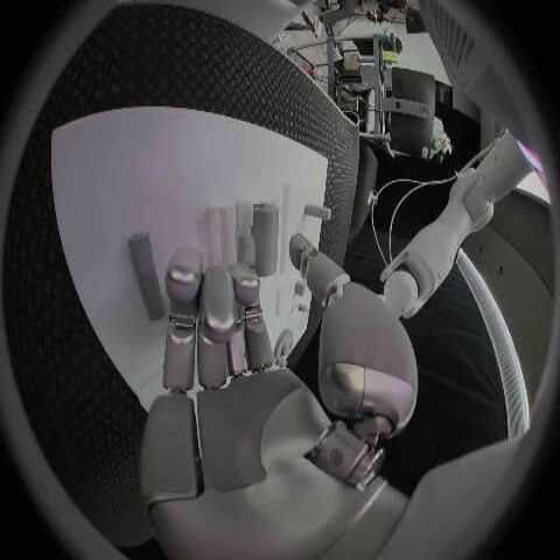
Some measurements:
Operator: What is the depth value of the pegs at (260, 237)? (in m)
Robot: about 0.146 metres
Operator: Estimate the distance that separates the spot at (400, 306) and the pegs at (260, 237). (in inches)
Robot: about 11.8 inches
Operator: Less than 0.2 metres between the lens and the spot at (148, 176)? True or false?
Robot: true
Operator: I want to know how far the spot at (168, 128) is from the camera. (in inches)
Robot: about 2.9 inches
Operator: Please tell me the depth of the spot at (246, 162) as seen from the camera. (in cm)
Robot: about 13.5 centimetres
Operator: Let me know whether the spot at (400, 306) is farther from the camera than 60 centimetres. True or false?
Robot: false
